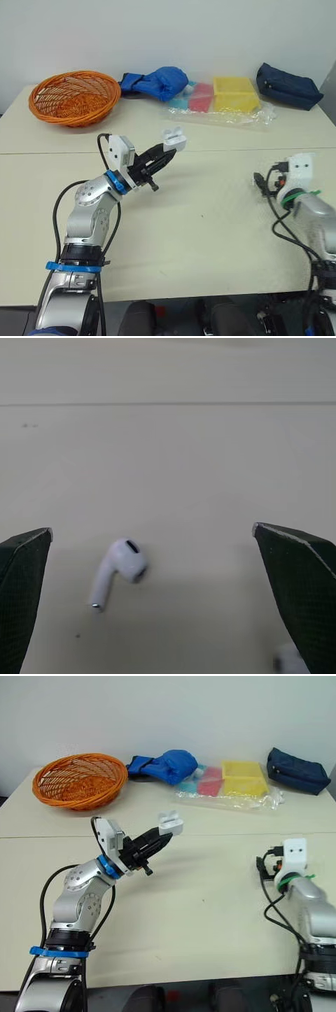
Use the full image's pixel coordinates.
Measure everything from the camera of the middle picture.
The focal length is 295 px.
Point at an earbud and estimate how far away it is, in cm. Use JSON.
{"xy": [117, 570], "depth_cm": 11.5}
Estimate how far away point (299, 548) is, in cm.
7.6
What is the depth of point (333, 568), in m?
0.065
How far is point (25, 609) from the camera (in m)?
0.076
